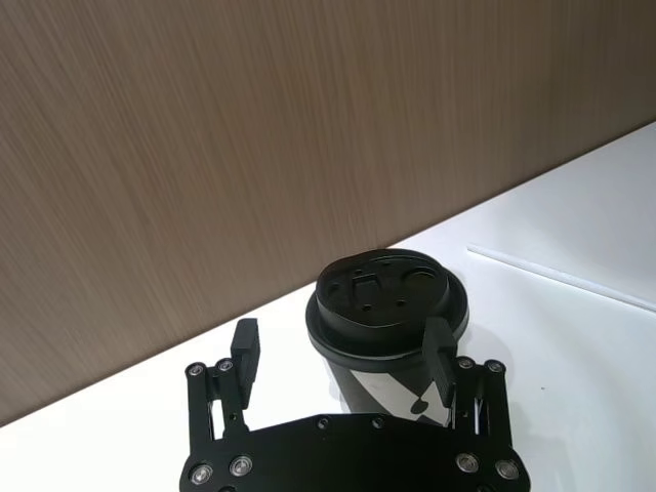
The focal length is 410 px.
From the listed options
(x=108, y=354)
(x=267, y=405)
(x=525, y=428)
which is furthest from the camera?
(x=108, y=354)

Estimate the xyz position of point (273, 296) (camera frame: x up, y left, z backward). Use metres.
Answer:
(-0.050, 0.055, -0.412)

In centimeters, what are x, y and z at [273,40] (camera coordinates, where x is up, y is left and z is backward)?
(16.5, 4.3, -32.0)

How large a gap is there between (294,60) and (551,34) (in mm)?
315

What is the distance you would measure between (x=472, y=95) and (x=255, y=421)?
1.255 ft

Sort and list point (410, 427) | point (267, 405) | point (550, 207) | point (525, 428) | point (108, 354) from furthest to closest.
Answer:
point (550, 207), point (108, 354), point (267, 405), point (525, 428), point (410, 427)

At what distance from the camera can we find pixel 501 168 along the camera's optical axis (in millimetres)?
496

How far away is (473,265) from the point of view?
1.274 ft

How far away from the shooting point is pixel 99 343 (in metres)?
0.348

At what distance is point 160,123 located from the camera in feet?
1.003

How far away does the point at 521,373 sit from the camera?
0.274 meters

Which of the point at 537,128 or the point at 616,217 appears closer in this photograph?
the point at 616,217

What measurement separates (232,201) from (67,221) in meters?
0.126

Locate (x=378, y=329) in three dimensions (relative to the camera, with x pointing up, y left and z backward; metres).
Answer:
(-0.038, -0.024, -0.188)

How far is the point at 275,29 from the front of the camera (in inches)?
12.50

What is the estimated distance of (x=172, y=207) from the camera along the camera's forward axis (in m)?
0.333

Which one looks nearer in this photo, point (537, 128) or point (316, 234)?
point (316, 234)

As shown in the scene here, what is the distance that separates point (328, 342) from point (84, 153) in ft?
0.755

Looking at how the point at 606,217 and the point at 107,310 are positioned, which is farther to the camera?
the point at 606,217

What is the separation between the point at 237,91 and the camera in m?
0.322

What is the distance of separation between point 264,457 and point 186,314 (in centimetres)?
28.7

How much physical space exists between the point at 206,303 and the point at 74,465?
15.6 cm

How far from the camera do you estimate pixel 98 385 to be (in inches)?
13.91
